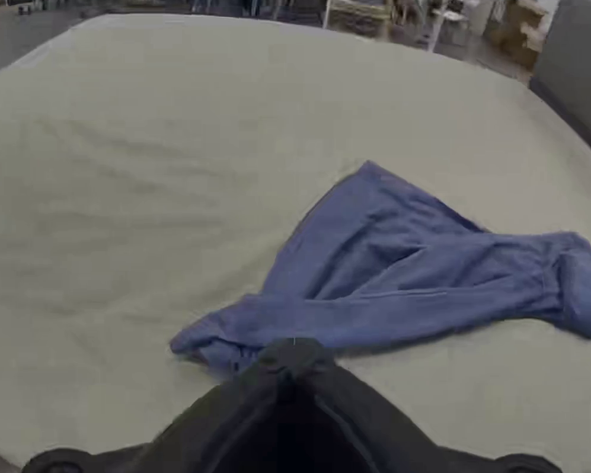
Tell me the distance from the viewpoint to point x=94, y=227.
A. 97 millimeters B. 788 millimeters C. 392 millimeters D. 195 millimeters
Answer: C.
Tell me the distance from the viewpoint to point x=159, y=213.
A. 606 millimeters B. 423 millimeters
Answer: B.
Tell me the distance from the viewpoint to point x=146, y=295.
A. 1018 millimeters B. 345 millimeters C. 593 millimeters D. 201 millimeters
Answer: B.
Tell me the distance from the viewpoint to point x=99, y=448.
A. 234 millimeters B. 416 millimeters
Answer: A.
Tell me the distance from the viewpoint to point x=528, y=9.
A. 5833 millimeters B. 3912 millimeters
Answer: B.
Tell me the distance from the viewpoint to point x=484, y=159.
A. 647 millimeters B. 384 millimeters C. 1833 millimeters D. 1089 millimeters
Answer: A.
